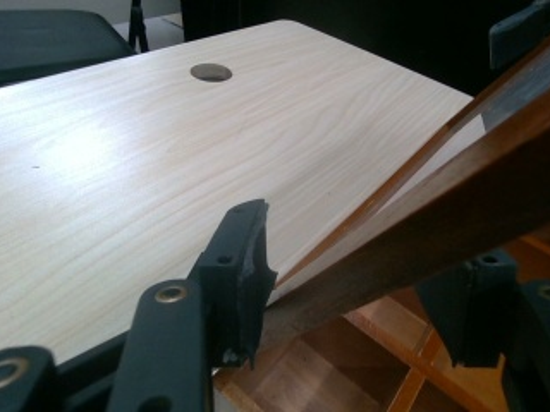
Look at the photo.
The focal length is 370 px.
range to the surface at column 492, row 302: 6.8 cm
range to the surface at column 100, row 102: 38.3 cm
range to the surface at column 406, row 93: 48.4 cm
